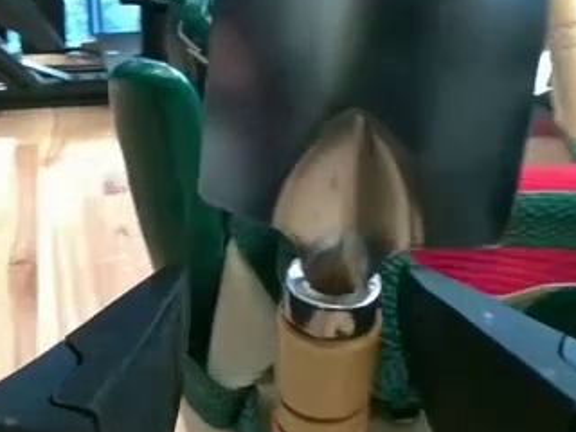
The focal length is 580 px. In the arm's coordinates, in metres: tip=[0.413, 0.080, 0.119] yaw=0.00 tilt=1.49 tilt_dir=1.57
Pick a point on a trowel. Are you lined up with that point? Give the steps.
Trowel: pixel (371, 42)
Going straight down, the gripper lands: below the image
Error right in the image ≈ 0.006 m
Error up in the image ≈ -0.011 m (as if seen from straight overhead; perspective puts the point's pixel above the landing spot)
Image right, in the arm's axes = (cos(yaw), sin(yaw)) = (cos(0.00), sin(0.00)) = (1.000, 0.000)
Image up, in the arm's axes = (-sin(yaw), cos(yaw)) = (0.000, 1.000)
Move = error right · image right + error up · image up = 0.006 · (1.000, 0.000) + (-0.011) · (0.000, 1.000) = (0.006, -0.011) m
New position = tip + move = (0.413, 0.080) + (0.006, -0.011) = (0.419, 0.069) m
Length of the move = √(0.006² + (-0.011)²) = 0.013 m
Lined up (within 0.02 m)? 0.013 < 0.02, so yes
